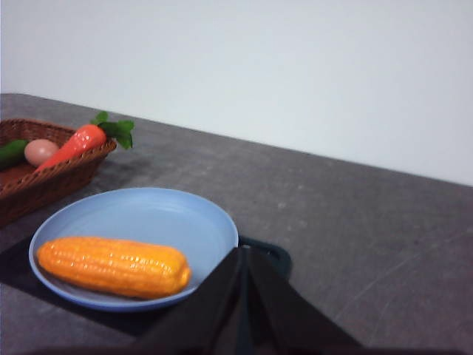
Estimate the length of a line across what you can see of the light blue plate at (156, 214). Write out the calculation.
Real size ≈ 19.1 cm
Opposite edges: (29, 254), (237, 245)
Size in the image = √((237 - 29)² + (254 - 245)²) = 208 px
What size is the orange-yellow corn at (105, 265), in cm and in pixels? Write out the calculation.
Real size ≈ 13.5 cm
Opposite edges: (36, 256), (190, 277)
Size in the image = √((190 - 36)² + (277 - 256)²) = 155 px
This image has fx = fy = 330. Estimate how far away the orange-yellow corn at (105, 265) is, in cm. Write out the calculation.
Depth = focal length × real size / size in the image = 330 × 13.5 / 155 = 28.7 cm
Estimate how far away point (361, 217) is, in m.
0.501
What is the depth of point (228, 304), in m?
0.086
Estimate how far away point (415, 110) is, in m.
0.652
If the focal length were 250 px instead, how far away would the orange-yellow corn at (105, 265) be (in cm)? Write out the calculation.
Depth = focal length × real size / size in the image = 250 × 13.5 / 155 = 21.8 cm
